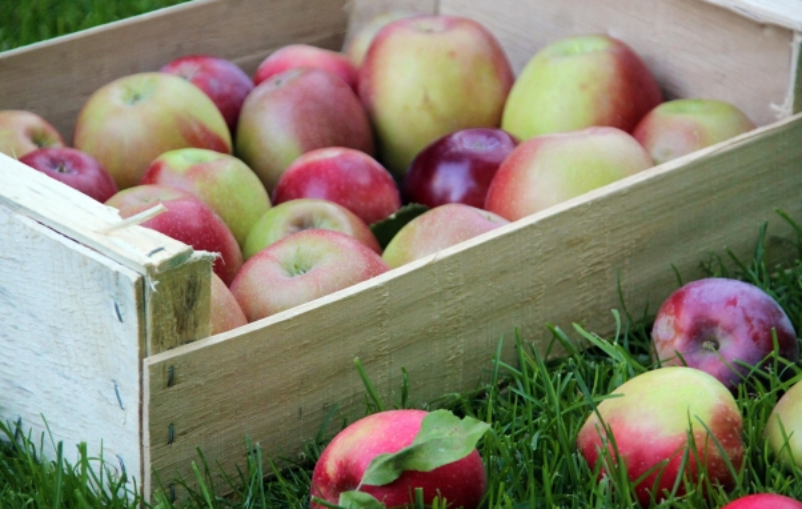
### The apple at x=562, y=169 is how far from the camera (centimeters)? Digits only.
87.3

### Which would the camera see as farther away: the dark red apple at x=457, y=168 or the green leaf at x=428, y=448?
dark red apple

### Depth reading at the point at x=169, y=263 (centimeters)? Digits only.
70.8

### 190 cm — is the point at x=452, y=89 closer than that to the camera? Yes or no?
Yes

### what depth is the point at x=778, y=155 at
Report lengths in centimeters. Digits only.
90.2

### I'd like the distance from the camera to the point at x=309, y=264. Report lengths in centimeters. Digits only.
81.1

